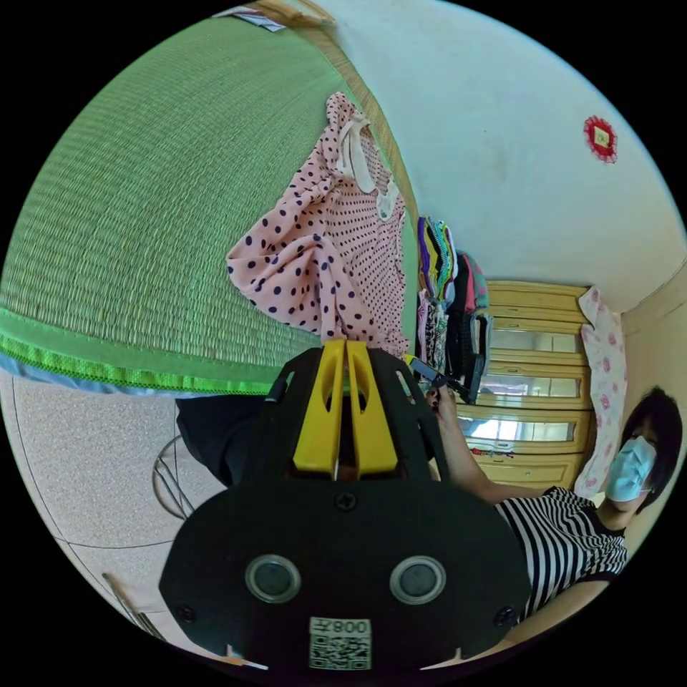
(1) Roughly how far is the point at (426, 210) from the point at (405, 265) in the actual scene? Roughly is fine.
Solution: About 30 in
(2) Under 30 in from the camera, the point at (481, 456)?
Solution: No
(3) Quick one: the point at (310, 340) or the point at (405, 265), which is farther out from the camera?
Solution: The point at (405, 265)
(4) camera to the point at (276, 325) longer than camera to the point at (484, 311)?
Solution: No
(5) How far is it from the point at (481, 456) over to the point at (276, 325)? Roughly is fine.
Solution: About 88 in
(6) Please give distance of the point at (484, 311) from the point at (420, 274). Roughly is fine.
Solution: About 36 in
